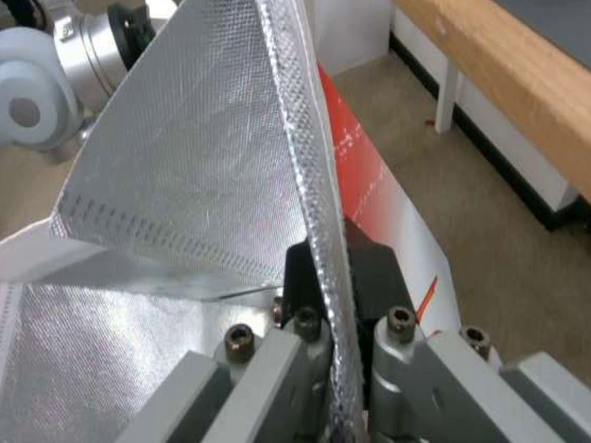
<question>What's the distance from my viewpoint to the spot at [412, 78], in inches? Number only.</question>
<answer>55.6</answer>
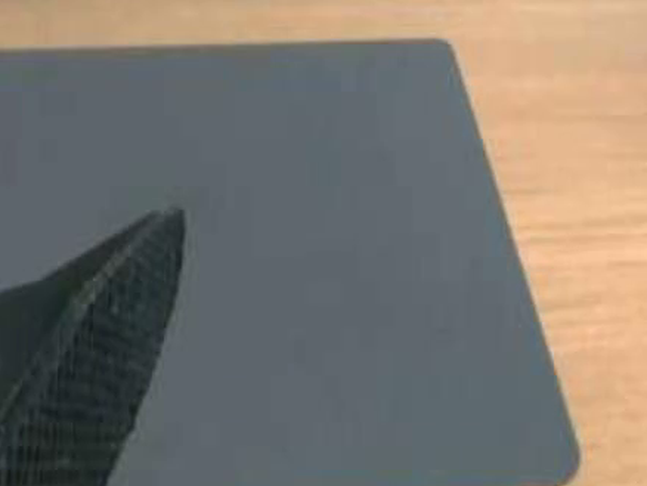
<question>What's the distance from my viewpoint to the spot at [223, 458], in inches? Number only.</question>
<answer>11.4</answer>
